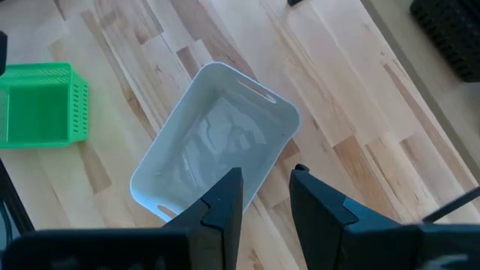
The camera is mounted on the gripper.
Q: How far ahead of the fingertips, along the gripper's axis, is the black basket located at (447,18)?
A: 11.5 cm
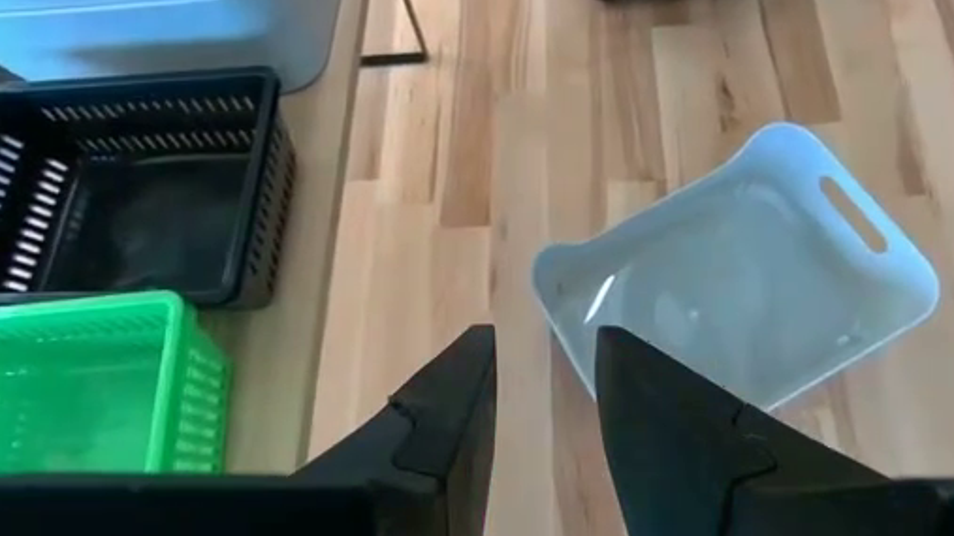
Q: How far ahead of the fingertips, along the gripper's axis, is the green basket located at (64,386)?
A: 16.0 cm
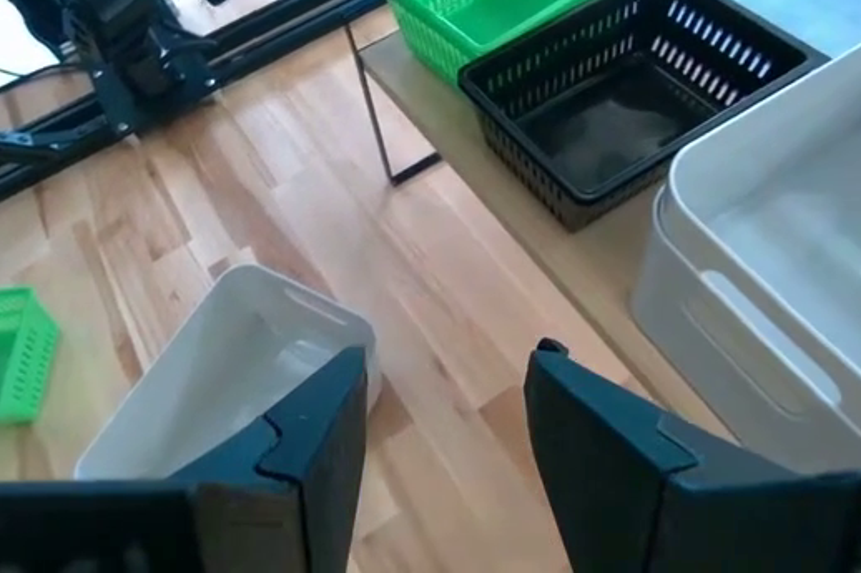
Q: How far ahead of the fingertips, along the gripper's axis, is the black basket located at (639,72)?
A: 29.7 cm
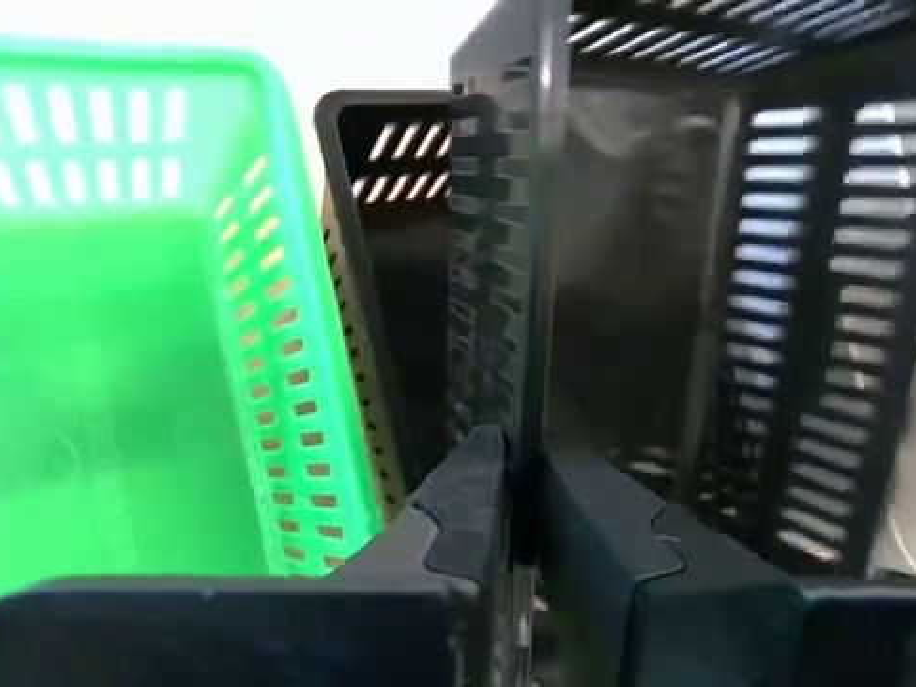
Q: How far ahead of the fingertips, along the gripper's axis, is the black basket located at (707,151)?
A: 8.4 cm
